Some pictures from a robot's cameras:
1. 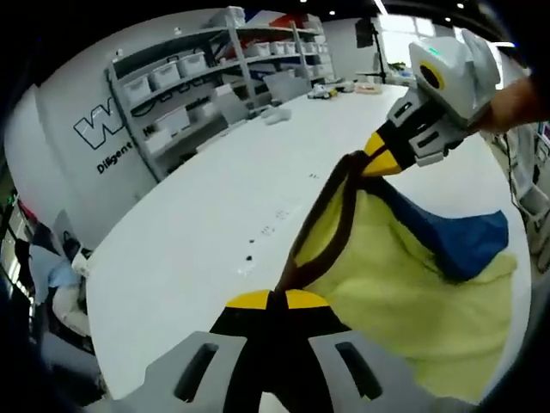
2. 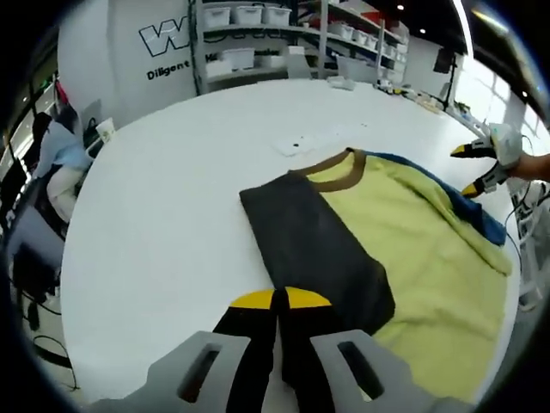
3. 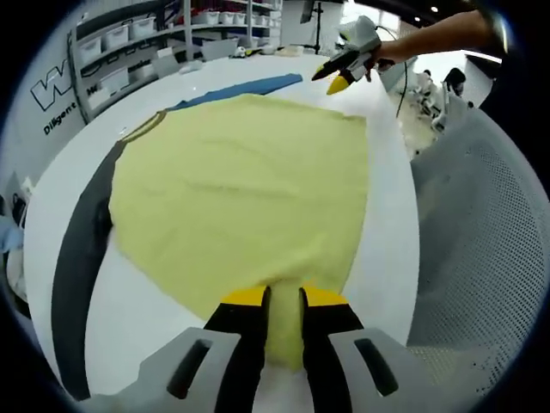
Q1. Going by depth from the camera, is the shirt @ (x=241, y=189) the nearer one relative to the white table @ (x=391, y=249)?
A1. No

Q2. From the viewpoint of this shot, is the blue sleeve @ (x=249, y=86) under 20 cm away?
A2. No

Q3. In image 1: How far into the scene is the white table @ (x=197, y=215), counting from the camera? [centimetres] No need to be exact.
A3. Approx. 40 cm

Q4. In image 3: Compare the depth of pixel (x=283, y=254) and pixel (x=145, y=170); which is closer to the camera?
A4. Pixel (x=283, y=254)

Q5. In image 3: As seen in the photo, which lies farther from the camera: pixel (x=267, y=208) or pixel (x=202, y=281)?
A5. Pixel (x=267, y=208)

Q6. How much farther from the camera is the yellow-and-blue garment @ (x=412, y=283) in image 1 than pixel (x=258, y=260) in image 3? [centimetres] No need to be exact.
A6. 3 cm

